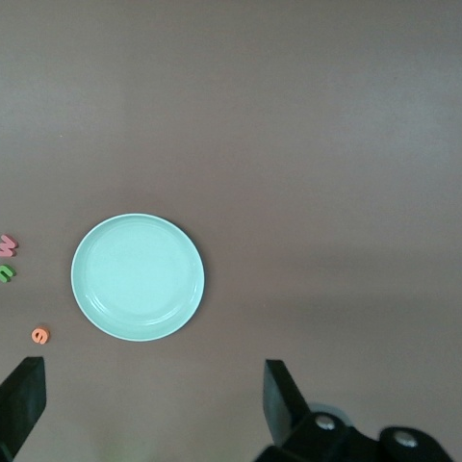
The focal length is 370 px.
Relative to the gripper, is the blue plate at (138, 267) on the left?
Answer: Yes
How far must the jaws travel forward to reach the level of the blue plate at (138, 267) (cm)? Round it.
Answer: 41 cm
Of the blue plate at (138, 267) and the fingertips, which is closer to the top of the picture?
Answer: The blue plate at (138, 267)
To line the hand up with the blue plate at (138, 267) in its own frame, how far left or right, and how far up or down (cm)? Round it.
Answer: 5 cm to the left, 4 cm down
